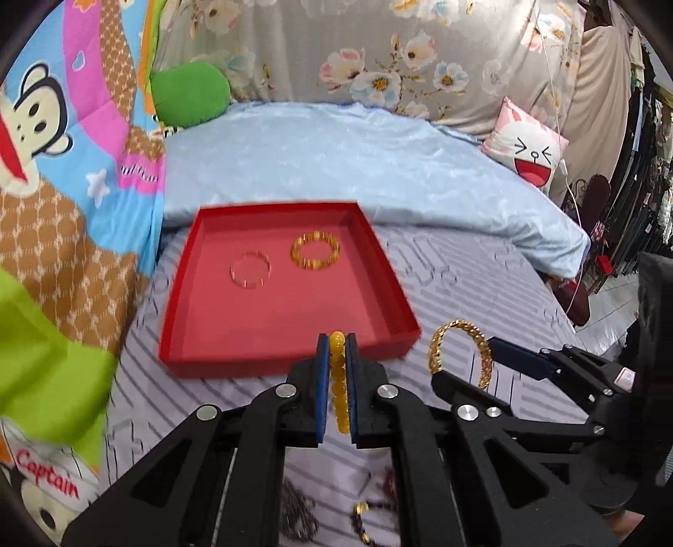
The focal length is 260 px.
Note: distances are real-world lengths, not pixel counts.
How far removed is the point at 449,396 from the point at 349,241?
11.47 inches

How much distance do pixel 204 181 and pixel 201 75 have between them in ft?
2.15

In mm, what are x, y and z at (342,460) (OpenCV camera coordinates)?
(5, 160, 181)

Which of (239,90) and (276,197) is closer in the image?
(276,197)

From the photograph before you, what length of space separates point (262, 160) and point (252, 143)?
4.78 inches

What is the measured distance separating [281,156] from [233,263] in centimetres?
30.0

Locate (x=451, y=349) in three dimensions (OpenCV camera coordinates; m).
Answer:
(0.134, 0.087, 0.272)

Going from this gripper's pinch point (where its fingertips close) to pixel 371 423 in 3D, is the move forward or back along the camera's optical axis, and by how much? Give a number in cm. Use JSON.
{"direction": "back", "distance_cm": 6.3}

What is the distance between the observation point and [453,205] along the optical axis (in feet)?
1.54

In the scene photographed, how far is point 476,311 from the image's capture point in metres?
0.32

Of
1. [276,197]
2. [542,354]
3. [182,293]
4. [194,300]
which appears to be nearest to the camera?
[542,354]

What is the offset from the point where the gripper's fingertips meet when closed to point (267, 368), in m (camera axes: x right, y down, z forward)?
(-0.060, 0.048, 0.081)

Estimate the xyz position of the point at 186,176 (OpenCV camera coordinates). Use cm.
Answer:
(-27.9, -18.2, 40.3)

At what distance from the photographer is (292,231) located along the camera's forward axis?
0.39 meters

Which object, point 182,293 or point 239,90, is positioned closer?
point 182,293

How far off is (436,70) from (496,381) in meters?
1.16

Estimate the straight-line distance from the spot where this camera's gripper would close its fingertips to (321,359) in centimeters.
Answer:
3.5

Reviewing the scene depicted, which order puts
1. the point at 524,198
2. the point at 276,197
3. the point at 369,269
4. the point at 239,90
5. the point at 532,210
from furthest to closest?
the point at 239,90 → the point at 524,198 → the point at 532,210 → the point at 276,197 → the point at 369,269

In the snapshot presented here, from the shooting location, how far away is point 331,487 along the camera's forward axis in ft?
0.54

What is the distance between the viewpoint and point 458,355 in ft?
0.88

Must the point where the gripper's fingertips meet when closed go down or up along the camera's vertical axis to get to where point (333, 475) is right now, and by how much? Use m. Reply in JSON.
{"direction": "down", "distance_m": 0.135}

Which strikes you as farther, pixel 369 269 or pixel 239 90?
pixel 239 90

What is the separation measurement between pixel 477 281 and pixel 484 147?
3.012 ft

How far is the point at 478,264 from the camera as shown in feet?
1.28

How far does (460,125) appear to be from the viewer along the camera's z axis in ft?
3.22

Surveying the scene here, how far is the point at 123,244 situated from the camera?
27.8 cm

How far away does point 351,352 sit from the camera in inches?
3.93
